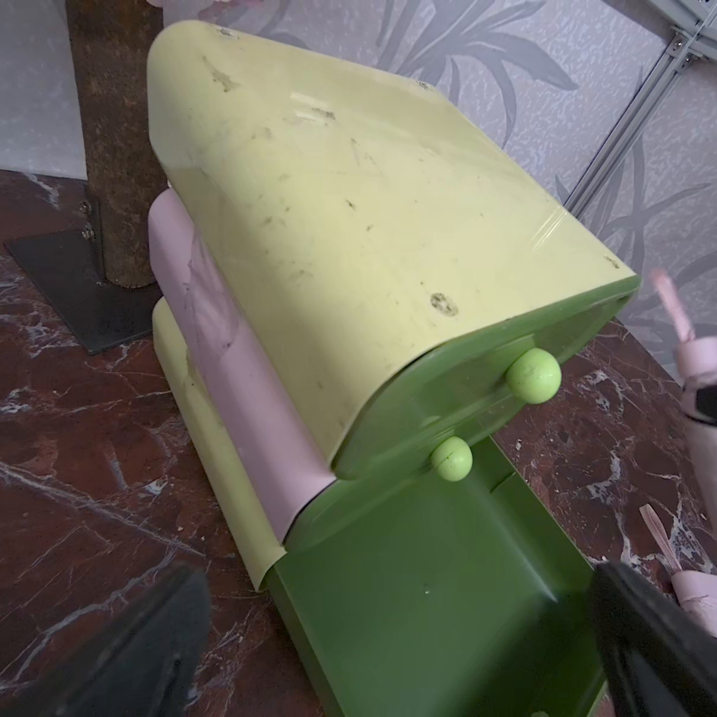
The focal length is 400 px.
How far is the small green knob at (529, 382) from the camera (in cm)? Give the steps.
Real span ≈ 2.3 cm
Edge pixels: (516, 396), (554, 358)
Span in pixels = √((554 − 516)² + (396 − 358)²) = 54 px
Depth = focal length × real span / span in pixels = 400 × 2.3 / 54 = 17.0 cm
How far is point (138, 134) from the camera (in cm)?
28.2
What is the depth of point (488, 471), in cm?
34.6
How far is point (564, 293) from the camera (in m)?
0.166
